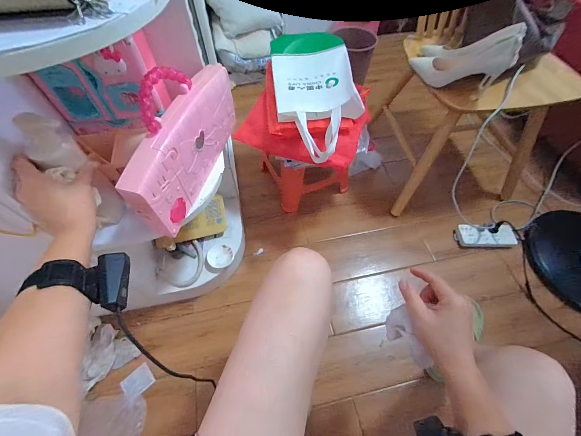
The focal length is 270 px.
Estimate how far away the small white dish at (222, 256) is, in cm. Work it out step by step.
Edges: (206, 256), (234, 256)
True span ≈ 8.5 cm
Apparent span = 234 - 206 = 28 px
Distance = focal length × true span / apparent span = 270 × 8.5 / 28 = 82.0 cm
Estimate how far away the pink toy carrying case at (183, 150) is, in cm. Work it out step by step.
Edges: (206, 65), (161, 235)
True span ≈ 32.4 cm
Apparent span = √((206 - 161)² + (235 - 65)²) = 176 px
Distance = focal length × true span / apparent span = 270 × 32.4 / 176 = 49.7 cm
